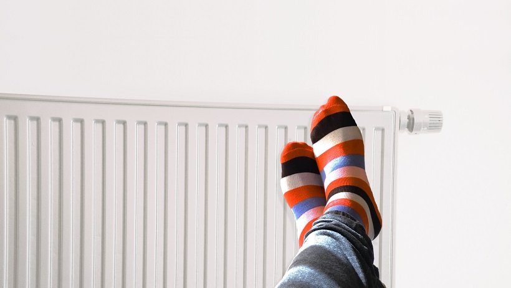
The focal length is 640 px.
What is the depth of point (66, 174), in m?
1.253
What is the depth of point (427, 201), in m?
1.417
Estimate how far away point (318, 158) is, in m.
1.324
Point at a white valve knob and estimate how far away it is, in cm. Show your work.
Pixel: (421, 121)
Opposite edges: (399, 121), (443, 121)
Apparent span = 443 - 399 = 44 px
Physical span ≈ 9.0 cm
Depth = focal length * physical span / apparent span = 640 * 9.0 / 44 = 130.9 cm
